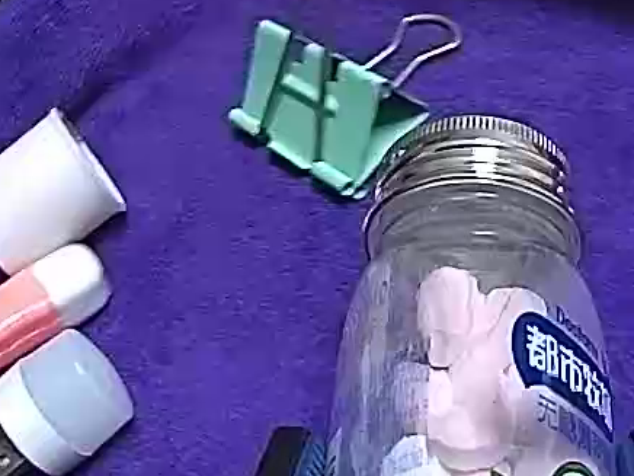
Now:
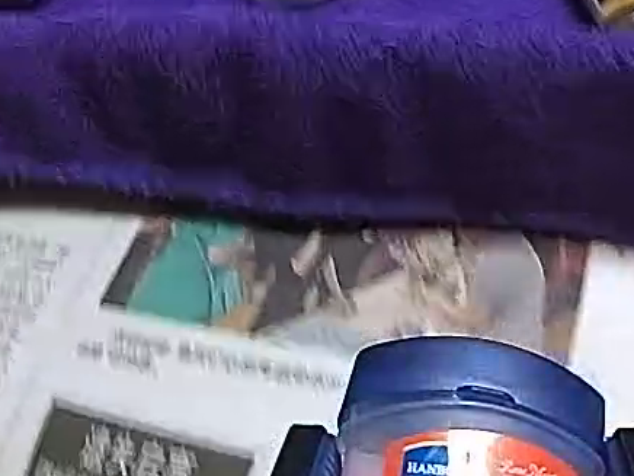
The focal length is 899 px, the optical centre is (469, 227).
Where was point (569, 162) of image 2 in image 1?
out of view
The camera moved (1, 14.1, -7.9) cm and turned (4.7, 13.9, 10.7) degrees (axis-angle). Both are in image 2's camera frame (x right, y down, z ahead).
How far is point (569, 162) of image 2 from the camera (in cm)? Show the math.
Same point in image 1: out of view, so can't triangulate
Depth by eye ≈ 14.7 cm
